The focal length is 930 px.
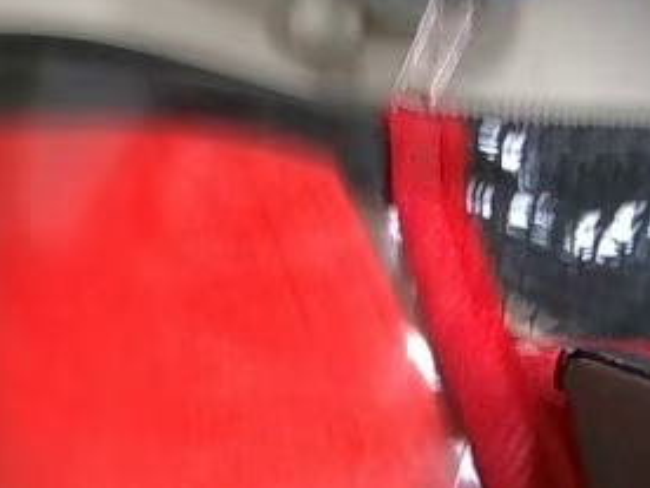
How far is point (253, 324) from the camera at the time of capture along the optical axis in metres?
0.117

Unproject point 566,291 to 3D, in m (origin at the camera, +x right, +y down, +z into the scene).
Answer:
(0.031, 0.006, 0.126)

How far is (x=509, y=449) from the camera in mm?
107

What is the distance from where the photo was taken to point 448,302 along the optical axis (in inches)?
4.68

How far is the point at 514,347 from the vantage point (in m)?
0.116

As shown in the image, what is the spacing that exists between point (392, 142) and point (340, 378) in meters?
0.038

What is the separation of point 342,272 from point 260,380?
0.019 metres

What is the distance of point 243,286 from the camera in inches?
4.72

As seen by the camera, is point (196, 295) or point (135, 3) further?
point (135, 3)

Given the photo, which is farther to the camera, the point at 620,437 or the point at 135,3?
the point at 135,3

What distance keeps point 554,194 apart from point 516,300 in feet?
0.061

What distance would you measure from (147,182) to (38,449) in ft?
0.139

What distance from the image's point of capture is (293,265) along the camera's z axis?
122mm

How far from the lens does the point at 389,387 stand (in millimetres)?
113

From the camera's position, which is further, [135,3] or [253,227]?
[135,3]

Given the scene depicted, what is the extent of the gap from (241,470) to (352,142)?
0.053 m

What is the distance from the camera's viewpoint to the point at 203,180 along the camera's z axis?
0.129 metres

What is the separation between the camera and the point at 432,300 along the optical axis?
11.9cm

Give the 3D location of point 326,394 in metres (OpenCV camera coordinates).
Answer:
(0.000, 0.018, 0.111)

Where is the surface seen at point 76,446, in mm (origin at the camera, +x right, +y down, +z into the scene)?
(-28, 23, 102)

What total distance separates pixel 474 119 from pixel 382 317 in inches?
1.45
